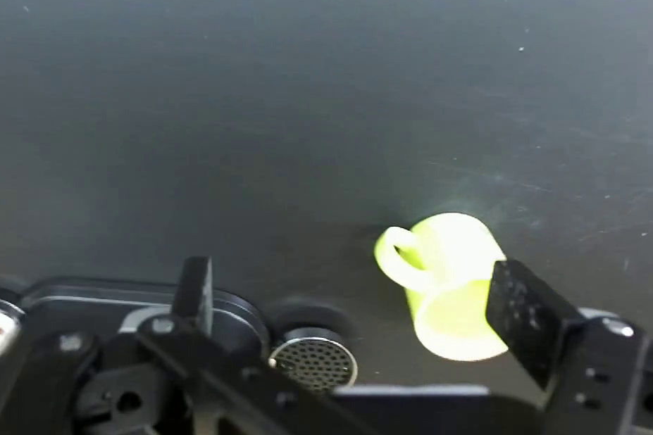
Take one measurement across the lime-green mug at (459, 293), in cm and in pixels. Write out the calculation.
True span ≈ 12.5 cm
Edge pixels: (420, 222), (493, 356)
Apparent span = √((493 − 420)² + (356 − 222)²) = 153 px
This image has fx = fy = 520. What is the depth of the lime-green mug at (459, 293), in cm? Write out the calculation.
Distance = focal length × true span ÷ apparent span = 520 × 12.5 ÷ 153 = 42.5 cm
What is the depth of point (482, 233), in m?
0.442
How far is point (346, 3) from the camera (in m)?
0.381
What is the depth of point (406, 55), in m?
0.397
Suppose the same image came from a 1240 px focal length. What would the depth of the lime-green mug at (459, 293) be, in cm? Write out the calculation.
Distance = focal length × true span ÷ apparent span = 1240 × 12.5 ÷ 153 = 101.3 cm
